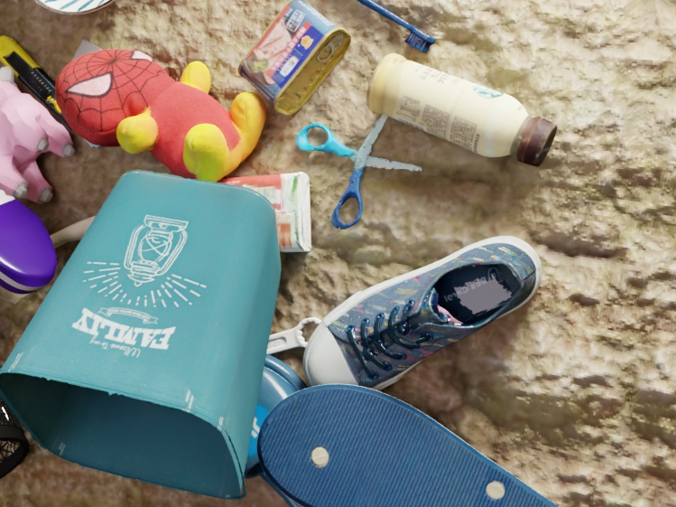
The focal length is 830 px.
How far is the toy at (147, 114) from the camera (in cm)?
82.8
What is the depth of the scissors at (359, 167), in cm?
79.0
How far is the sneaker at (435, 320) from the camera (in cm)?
72.0
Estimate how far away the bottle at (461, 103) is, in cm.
72.9
